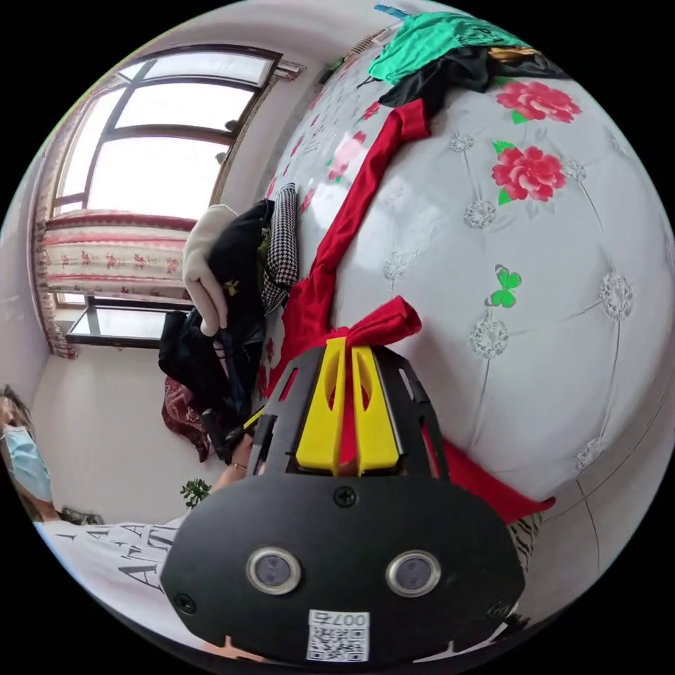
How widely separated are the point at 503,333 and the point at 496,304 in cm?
2.4

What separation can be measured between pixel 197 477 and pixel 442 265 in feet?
6.25

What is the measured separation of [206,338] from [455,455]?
680 millimetres

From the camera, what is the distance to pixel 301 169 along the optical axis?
0.57 meters

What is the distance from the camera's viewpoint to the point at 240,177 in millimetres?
1074

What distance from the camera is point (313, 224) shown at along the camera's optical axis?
16.36 inches

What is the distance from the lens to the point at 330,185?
0.37 meters

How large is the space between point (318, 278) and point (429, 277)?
0.18 m

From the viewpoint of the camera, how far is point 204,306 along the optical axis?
1.483ft

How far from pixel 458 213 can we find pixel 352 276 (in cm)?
16.7

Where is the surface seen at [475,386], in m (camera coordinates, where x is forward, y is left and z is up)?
(0.136, -0.112, -0.034)

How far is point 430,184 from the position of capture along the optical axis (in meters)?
0.17

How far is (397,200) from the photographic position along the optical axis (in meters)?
0.21

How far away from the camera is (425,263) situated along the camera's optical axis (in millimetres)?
184

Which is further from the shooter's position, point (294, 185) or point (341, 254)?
point (294, 185)

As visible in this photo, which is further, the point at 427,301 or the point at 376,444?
the point at 427,301

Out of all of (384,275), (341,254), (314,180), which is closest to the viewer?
(384,275)

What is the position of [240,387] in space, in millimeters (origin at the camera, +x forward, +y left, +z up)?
(726, 391, -175)

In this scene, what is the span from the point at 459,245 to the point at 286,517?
0.722 ft

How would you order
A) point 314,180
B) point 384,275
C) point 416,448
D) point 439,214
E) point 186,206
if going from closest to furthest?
1. point 416,448
2. point 439,214
3. point 384,275
4. point 314,180
5. point 186,206

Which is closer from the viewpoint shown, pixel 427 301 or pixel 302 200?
pixel 427 301

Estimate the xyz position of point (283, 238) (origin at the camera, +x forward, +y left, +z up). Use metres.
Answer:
(0.432, 0.135, 0.259)

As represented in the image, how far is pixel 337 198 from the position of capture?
0.34 metres
